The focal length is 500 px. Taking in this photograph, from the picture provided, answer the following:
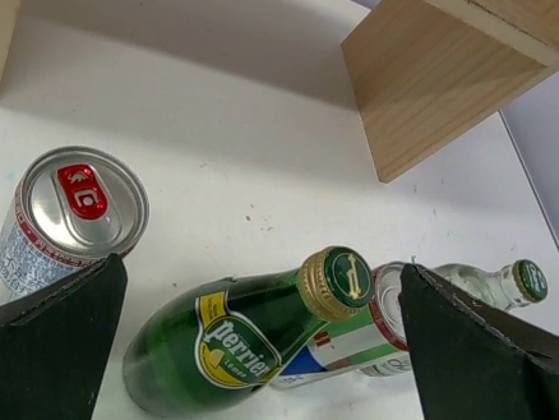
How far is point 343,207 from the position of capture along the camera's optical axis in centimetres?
49.1

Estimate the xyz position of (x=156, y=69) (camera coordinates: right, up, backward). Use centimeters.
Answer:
(-10.6, 12.1, -42.9)

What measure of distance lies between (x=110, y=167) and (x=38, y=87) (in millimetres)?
189

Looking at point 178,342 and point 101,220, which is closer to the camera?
point 101,220

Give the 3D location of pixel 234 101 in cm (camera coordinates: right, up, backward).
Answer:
(-4.2, 10.1, -46.7)

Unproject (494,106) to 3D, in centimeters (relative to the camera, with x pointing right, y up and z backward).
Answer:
(19.2, 9.2, -44.4)

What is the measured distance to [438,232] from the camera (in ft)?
1.855

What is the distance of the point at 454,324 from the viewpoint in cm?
10.2

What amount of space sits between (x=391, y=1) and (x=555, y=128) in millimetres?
434

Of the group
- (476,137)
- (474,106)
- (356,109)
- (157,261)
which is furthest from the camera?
(476,137)

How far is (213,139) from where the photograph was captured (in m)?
0.433

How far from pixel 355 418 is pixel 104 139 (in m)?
0.289

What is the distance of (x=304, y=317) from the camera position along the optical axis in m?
0.208

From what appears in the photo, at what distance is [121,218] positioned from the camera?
8.14 inches

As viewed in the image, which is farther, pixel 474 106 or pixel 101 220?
pixel 474 106

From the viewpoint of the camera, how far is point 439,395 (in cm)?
11.1

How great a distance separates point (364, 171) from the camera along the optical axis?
1.756ft

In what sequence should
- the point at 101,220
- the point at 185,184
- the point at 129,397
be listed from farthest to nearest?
the point at 185,184, the point at 129,397, the point at 101,220

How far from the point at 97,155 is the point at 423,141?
1.209 feet

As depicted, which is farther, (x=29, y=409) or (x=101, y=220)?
(x=101, y=220)

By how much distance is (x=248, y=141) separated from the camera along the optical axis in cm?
45.6

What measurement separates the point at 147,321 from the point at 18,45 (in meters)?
0.227

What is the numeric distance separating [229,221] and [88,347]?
0.927 ft
